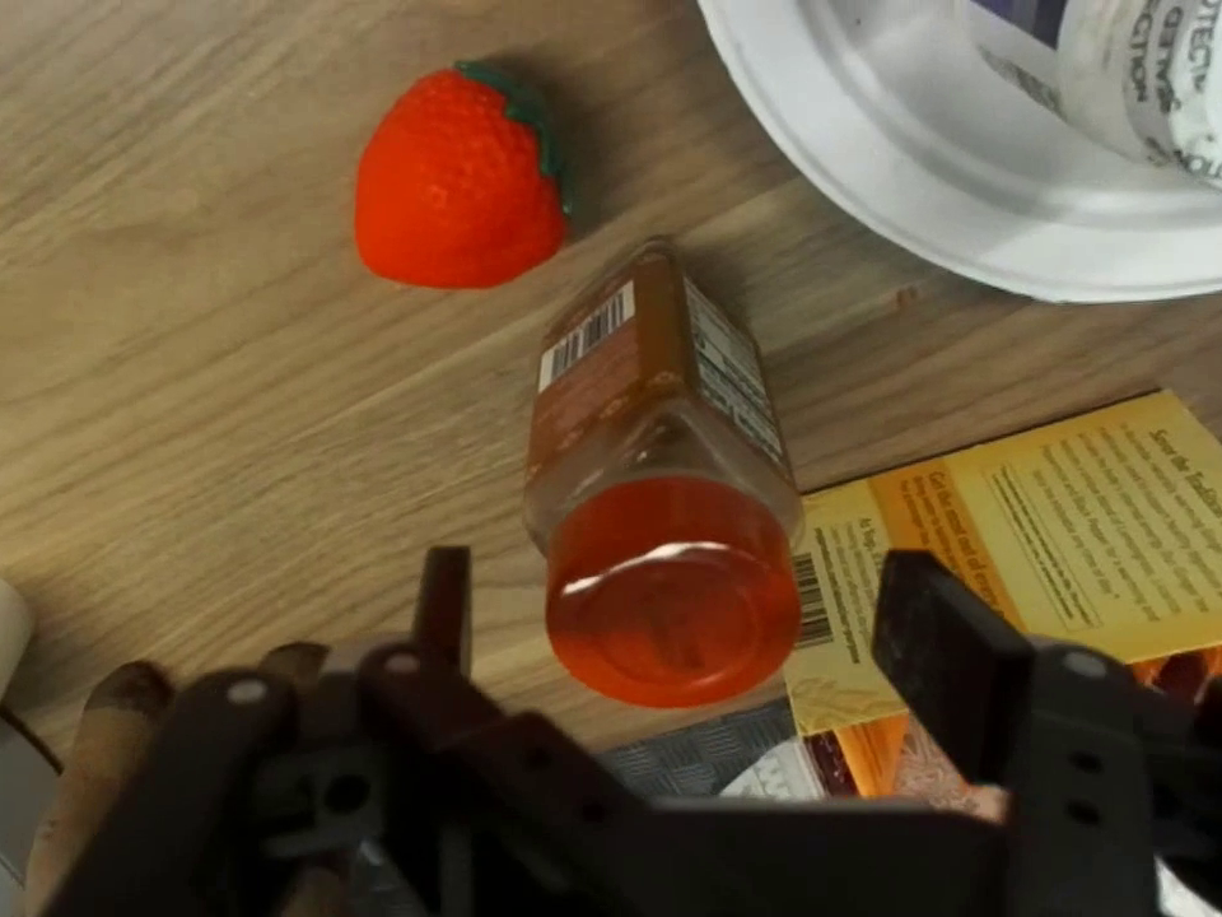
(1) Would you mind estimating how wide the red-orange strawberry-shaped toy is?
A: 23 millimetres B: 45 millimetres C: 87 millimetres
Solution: B
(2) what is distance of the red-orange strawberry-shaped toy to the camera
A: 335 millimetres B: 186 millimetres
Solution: B
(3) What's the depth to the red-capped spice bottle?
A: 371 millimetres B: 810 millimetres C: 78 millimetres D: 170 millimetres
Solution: D
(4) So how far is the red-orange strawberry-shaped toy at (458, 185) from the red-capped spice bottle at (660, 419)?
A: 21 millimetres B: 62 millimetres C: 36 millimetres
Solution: B
